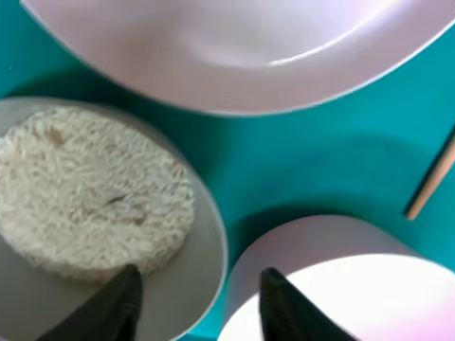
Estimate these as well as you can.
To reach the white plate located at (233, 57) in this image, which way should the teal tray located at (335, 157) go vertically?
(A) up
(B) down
A
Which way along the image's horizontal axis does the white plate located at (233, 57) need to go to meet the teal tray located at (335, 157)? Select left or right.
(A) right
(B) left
A
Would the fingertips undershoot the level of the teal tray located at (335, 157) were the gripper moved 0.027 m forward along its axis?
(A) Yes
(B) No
A
